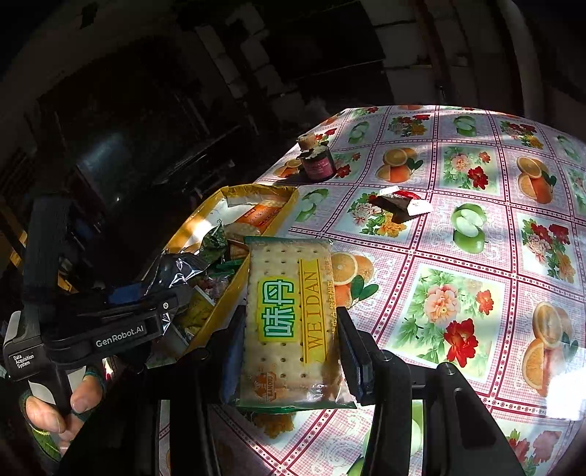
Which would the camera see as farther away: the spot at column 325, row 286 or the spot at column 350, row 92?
the spot at column 350, row 92
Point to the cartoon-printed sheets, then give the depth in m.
The camera can't see the cartoon-printed sheets from here.
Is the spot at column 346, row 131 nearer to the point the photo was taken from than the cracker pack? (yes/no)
no
